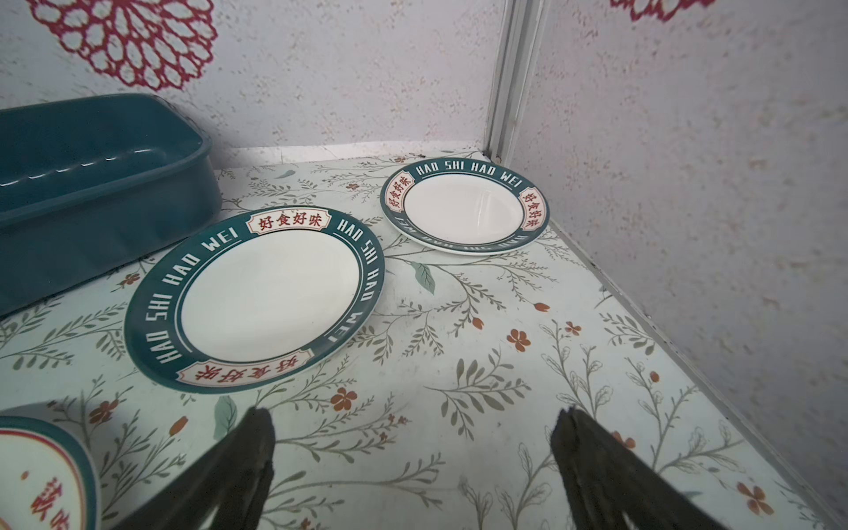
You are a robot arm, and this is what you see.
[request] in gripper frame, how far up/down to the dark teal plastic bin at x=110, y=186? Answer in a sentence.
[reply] The gripper should go 1.4 inches up.
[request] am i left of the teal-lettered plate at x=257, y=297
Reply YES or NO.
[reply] NO
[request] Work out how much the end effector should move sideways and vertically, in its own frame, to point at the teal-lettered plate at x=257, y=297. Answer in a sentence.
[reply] You'd move 5.1 inches left and 1.8 inches down.
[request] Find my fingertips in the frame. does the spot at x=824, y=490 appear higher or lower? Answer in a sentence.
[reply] The spot at x=824, y=490 is lower in the frame.
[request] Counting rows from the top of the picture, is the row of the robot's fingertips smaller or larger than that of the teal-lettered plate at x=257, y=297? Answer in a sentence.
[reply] The row number is larger for the robot's fingertips.
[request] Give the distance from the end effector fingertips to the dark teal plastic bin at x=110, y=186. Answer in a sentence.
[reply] Distance is 10.5 inches.
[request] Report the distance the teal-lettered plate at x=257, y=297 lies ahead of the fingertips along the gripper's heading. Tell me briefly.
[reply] 5.5 inches ahead.
